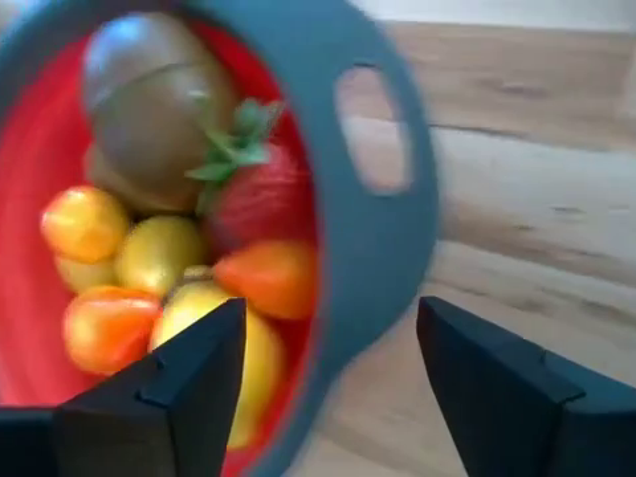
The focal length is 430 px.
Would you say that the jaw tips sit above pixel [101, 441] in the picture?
yes
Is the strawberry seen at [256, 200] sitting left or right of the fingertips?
left
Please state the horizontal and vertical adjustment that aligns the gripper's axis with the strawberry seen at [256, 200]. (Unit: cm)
left by 2.3 cm, then up by 2.1 cm
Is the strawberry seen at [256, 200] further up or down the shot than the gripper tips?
up
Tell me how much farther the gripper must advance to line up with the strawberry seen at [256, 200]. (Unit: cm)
3.0 cm
